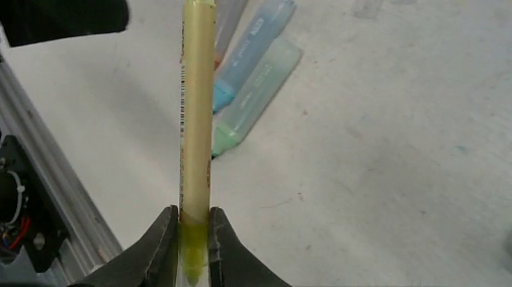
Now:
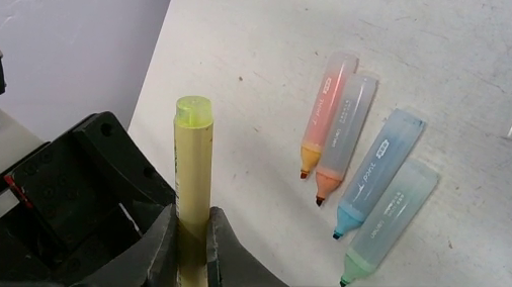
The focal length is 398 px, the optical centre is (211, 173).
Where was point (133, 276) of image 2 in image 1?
on the gripper
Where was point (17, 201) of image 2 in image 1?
moved
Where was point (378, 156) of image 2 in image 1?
[253, 33]
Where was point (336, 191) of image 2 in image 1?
[215, 71]
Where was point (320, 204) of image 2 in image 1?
hidden
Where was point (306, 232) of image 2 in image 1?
hidden
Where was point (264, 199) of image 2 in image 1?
[144, 89]
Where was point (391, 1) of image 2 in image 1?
out of view
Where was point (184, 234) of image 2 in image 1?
moved
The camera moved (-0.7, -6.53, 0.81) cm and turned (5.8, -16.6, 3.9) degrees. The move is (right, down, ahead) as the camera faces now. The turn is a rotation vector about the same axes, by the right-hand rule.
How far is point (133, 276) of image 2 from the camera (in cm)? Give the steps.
In image 1: it moves with the camera, so can't triangulate
Depth ~ 8.4 cm
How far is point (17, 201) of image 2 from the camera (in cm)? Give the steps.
In image 1: it moved, so can't triangulate
Depth ~ 18.9 cm
